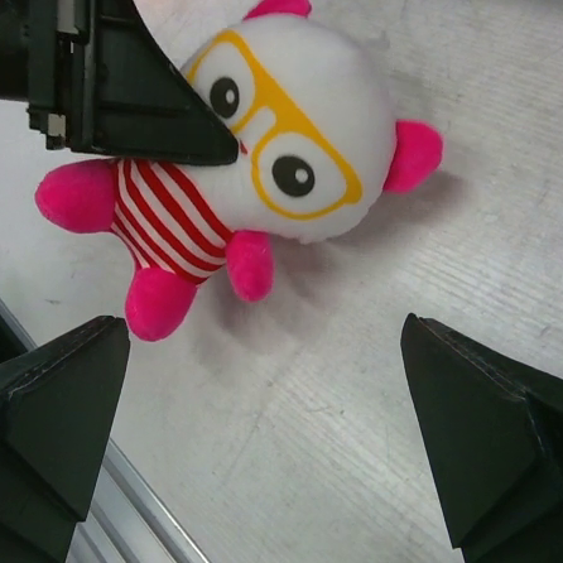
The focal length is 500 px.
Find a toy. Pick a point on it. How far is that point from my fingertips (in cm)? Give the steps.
Where the fingertips would meet: at (255, 321), depth ≈ 14.9 cm
Toy: at (290, 86), depth ≈ 23.3 cm
Forward = object depth − fingertip depth = 23.3 − 14.9 = 8.4 cm
Right of the fingertips ≈ 1.5 cm
Down from the fingertips ≈ -9.9 cm
Distance = √(forward² + right² + down²) = √(8.4² + 1.5² + (-9.9)²) = 13.1 cm
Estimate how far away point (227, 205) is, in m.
0.256
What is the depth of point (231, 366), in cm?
32.2
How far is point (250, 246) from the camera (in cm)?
26.6
